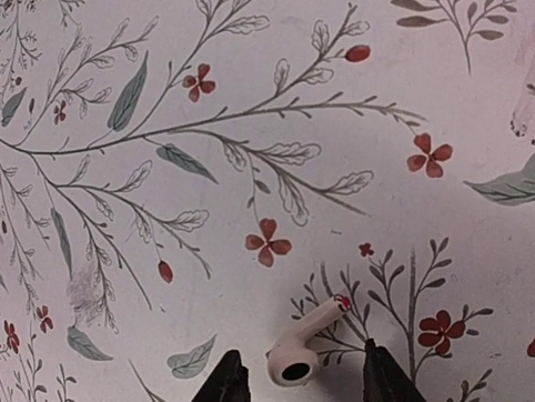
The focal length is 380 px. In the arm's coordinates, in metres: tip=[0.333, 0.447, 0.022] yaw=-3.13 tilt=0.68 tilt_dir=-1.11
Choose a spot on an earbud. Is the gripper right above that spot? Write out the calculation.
Earbud: at (292, 362)
Spot straight below the gripper: (305, 364)
Gap right in the image ≈ -0.002 m
Gap up in the image ≈ 0.002 m
Image right, in the arm's axes = (cos(yaw), sin(yaw)) = (cos(-3.13), sin(-3.13)) = (-1.000, -0.012)
Image up, in the arm's axes = (-sin(yaw), cos(yaw)) = (0.012, -1.000)
Move = gap right × image right + gap up × image up = -0.002 × (-1.000, -0.012) + 0.002 × (0.012, -1.000) = (0.002, -0.002) m
Goal = tip + move = (0.333, 0.447) + (0.002, -0.002) = (0.335, 0.445) m
Distance to move = √(0.002² + (-0.002)²) = 0.003 m
Lined up (within 0.02 m)? 0.003 < 0.02, so yes
